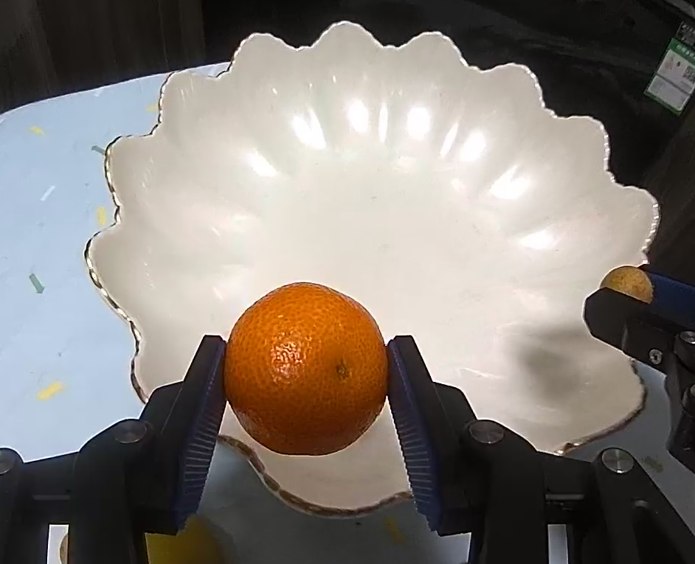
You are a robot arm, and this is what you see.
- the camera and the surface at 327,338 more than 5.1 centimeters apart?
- Yes
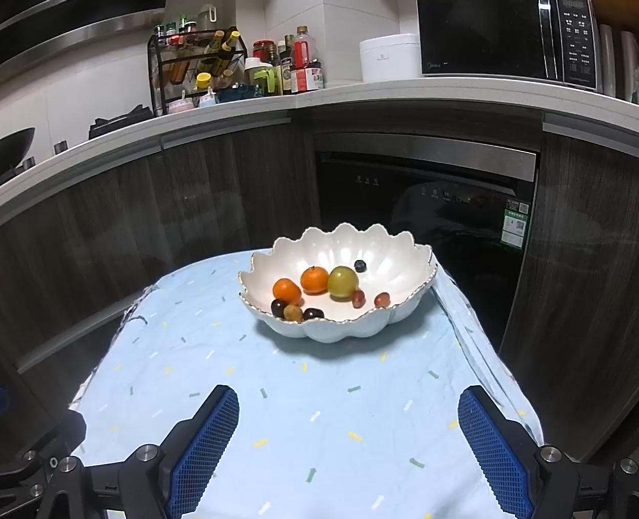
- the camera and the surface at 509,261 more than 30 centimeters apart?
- Yes
